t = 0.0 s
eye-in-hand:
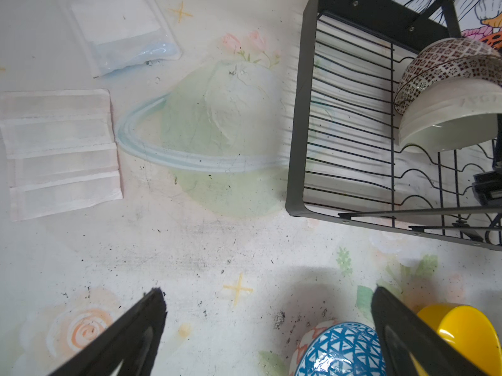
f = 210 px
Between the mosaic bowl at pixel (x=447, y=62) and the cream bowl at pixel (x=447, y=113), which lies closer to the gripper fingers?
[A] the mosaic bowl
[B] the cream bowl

[B] the cream bowl

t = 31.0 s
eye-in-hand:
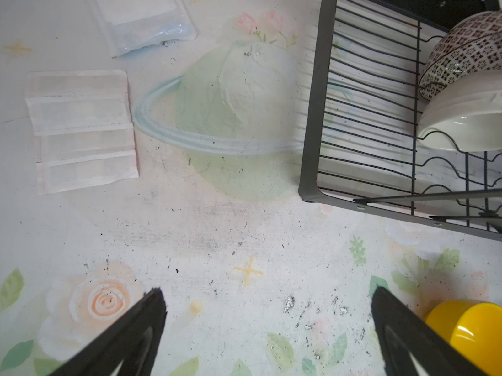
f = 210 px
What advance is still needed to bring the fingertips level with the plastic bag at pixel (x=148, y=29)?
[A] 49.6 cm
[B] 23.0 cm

[B] 23.0 cm

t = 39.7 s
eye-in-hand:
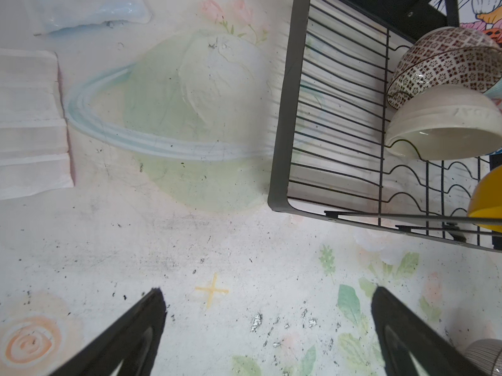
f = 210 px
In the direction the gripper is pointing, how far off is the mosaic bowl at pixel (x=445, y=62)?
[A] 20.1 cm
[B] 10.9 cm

[A] 20.1 cm

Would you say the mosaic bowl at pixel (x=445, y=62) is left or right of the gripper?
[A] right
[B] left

[A] right

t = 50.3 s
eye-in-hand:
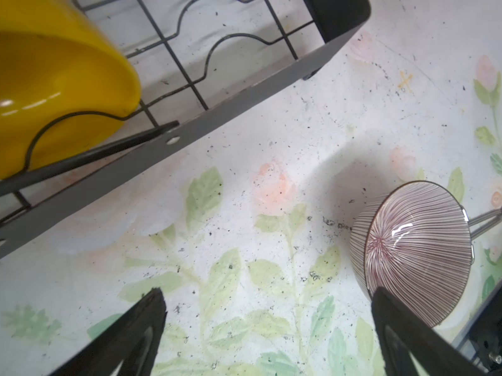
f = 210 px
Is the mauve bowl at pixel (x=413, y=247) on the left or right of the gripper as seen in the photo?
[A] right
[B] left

[A] right

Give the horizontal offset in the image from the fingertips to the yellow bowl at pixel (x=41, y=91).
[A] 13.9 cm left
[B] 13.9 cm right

[A] 13.9 cm left

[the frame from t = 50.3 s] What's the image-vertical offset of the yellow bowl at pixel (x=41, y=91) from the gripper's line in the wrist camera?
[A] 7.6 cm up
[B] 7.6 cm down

[A] 7.6 cm up

